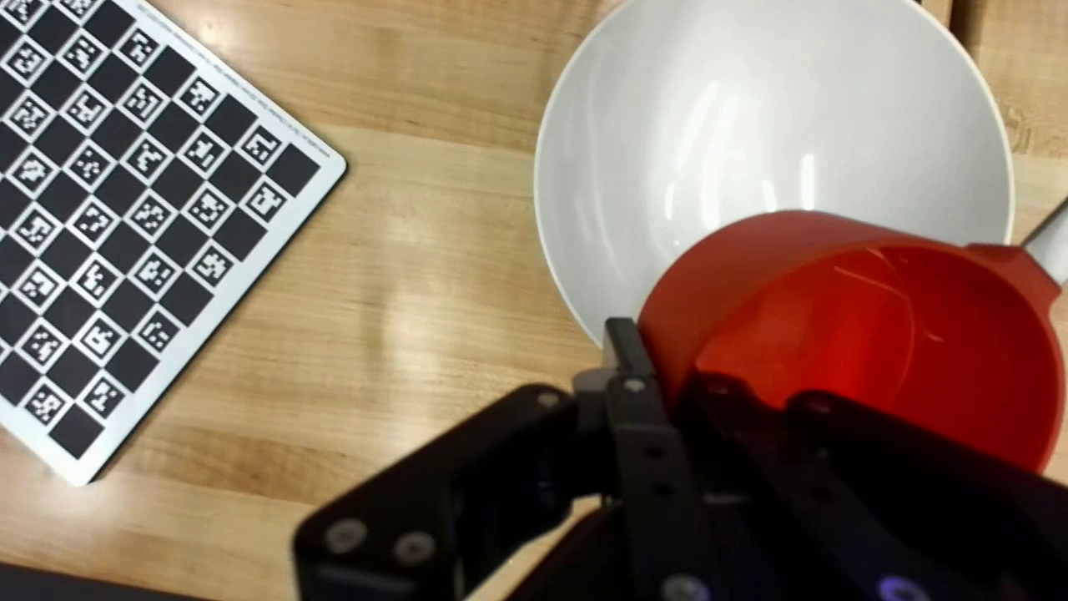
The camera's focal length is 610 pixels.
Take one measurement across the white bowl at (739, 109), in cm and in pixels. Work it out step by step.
Real size ≈ 17.2 cm
Edge pixels: (535, 190), (983, 80)
Size in the image = √((983 - 535)² + (190 - 80)²) = 461 px
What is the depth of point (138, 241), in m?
0.297
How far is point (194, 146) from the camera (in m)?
0.299
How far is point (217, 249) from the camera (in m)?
0.297
